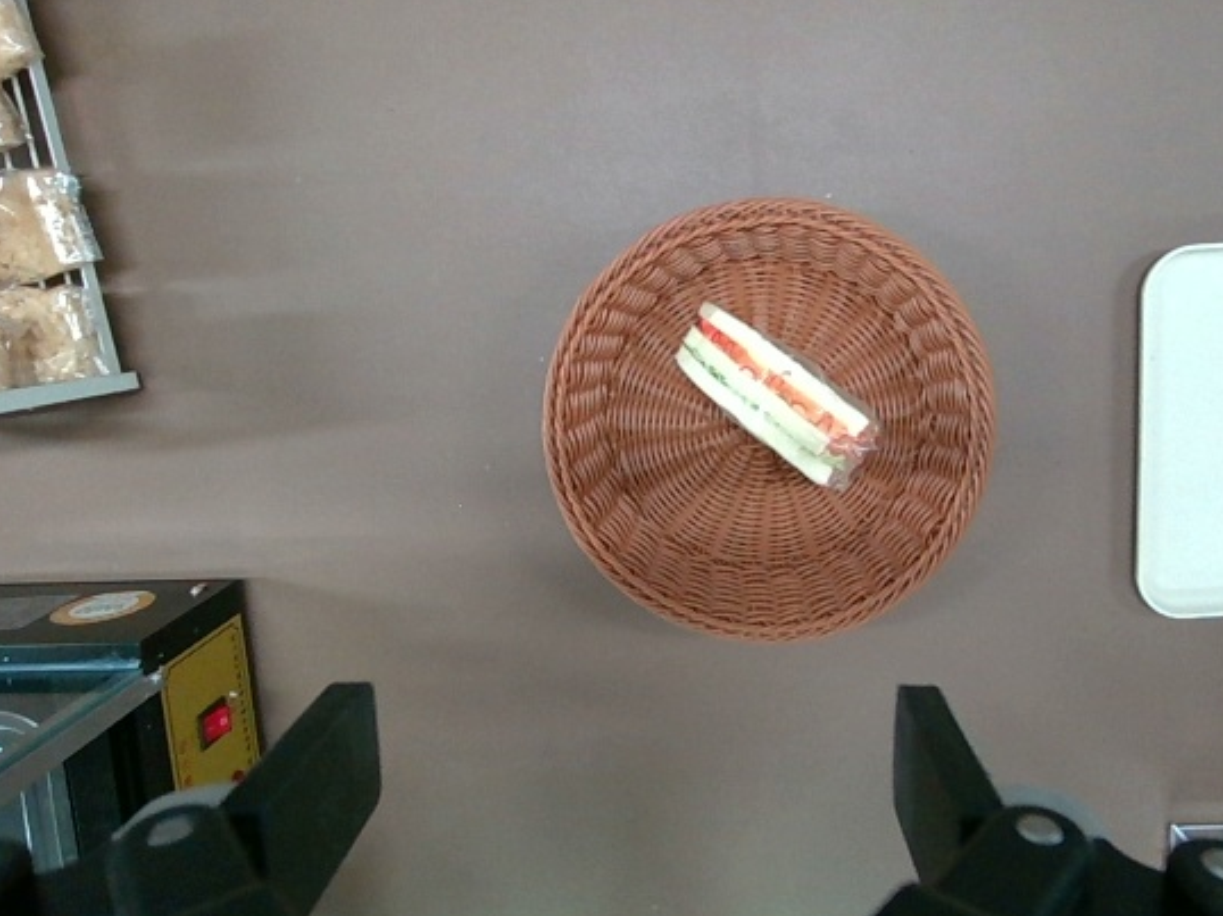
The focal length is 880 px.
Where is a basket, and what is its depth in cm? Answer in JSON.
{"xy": [655, 521], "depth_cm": 62.8}
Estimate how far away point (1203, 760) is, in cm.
66.2
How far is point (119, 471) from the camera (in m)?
0.655
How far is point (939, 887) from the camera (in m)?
0.089
